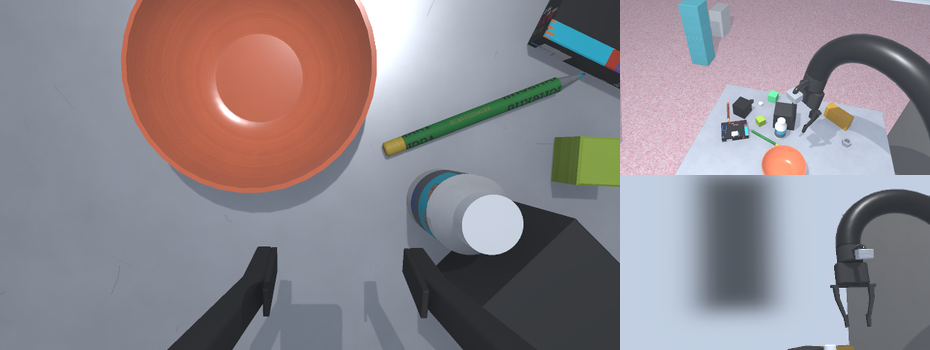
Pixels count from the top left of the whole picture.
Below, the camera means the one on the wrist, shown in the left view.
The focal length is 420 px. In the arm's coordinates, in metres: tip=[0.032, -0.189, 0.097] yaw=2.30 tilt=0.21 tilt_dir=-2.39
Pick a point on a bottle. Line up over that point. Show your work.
Bottle: pixel (465, 212)
Spot straight below the gripper: (330, 207)
Offset right in the picture ≈ 0.063 m
Offset up in the picture ≈ 0.012 m
Picture right, in the arm's axes = (cos(yaw), sin(yaw)) = (cos(2.30), sin(2.30)) = (-0.666, 0.746)
Picture up, in the arm's axes = (-sin(yaw), cos(yaw)) = (-0.746, -0.666)
Move = offset right * picture right + offset up * picture up = 0.063 * (-0.666, 0.746) + 0.012 * (-0.746, -0.666) = (-0.051, 0.039) m
Goal = tip + move = (0.032, -0.189) + (-0.051, 0.039) = (-0.019, -0.150) m
Distance to move = sqrt((-0.051)^2 + 0.039^2) = 0.064 m
Lined up before the move (within 0.02 m)? 0.064 >= 0.02, so no
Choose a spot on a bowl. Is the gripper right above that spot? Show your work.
Bowl: pixel (249, 86)
Spot straight below the gripper: (330, 207)
Offset right in the picture ≈ -0.057 m
Offset up in the picture ≈ 0.086 m
Picture right, in the arm's axes = (cos(yaw), sin(yaw)) = (cos(2.30), sin(2.30)) = (-0.666, 0.746)
Picture up, in the arm's axes = (-sin(yaw), cos(yaw)) = (-0.746, -0.666)
Move = offset right * picture right + offset up * picture up = -0.057 * (-0.666, 0.746) + 0.086 * (-0.746, -0.666) = (-0.026, -0.100) m
Goal = tip + move = (0.032, -0.189) + (-0.026, -0.100) = (0.006, -0.289) m
Distance to move = sqrt((-0.026)^2 + (-0.100)^2) = 0.103 m
Lined up (within 0.02 m)? 0.103 >= 0.02, so no
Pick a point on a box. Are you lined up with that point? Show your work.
Box: pixel (547, 284)
Spot straight below the gripper: (330, 207)
Offset right in the picture ≈ 0.110 m
Offset up in the picture ≈ -0.027 m
Picture right, in the arm's axes = (cos(yaw), sin(yaw)) = (cos(2.30), sin(2.30)) = (-0.666, 0.746)
Picture up, in the arm's axes = (-sin(yaw), cos(yaw)) = (-0.746, -0.666)
Move = offset right * picture right + offset up * picture up = 0.110 * (-0.666, 0.746) + (-0.027) * (-0.746, -0.666) = (-0.053, 0.100) m
Goal = tip + move = (0.032, -0.189) + (-0.053, 0.100) = (-0.021, -0.089) m
Distance to move = sqrt((-0.053)^2 + 0.100^2) = 0.113 m
Lined up (within 0.02 m)? 0.113 >= 0.02, so no
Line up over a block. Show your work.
Block: pixel (586, 160)
Spot straight below the gripper: (330, 207)
Offset right in the picture ≈ 0.160 m
Offset up in the picture ≈ 0.035 m
Picture right, in the arm's axes = (cos(yaw), sin(yaw)) = (cos(2.30), sin(2.30)) = (-0.666, 0.746)
Picture up, in the arm's axes = (-sin(yaw), cos(yaw)) = (-0.746, -0.666)
Move = offset right * picture right + offset up * picture up = 0.160 * (-0.666, 0.746) + 0.035 * (-0.746, -0.666) = (-0.133, 0.096) m
Goal = tip + move = (0.032, -0.189) + (-0.133, 0.096) = (-0.101, -0.093) m
Distance to move = sqrt((-0.133)^2 + 0.096^2) = 0.164 m
Lined up before the move (within 0.02 m)? 0.164 >= 0.02, so no
